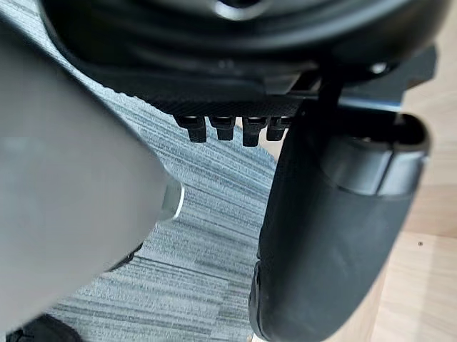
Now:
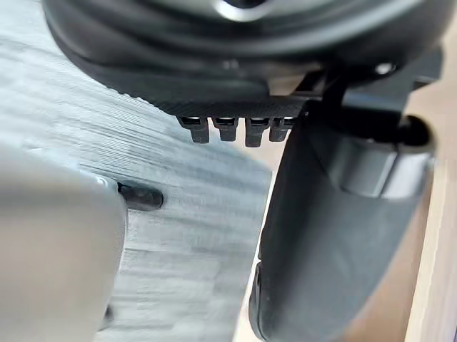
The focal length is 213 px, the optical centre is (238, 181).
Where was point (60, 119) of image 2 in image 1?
hidden
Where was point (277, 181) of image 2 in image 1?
on the gripper
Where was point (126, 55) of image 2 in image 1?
on the gripper
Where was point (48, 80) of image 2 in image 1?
hidden
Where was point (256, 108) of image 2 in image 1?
on the gripper
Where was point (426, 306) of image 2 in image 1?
out of view
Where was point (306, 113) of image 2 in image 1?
on the gripper
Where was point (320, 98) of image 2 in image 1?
on the gripper
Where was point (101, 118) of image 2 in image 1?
hidden
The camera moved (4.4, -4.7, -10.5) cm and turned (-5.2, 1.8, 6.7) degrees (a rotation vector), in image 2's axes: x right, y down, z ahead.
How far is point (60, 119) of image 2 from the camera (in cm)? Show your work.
Match in image 1: hidden, so can't triangulate
Depth ≈ 48.7 cm
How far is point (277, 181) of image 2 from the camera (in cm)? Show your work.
Match in image 1: it moves with the camera, so can't triangulate
Depth ≈ 6.7 cm
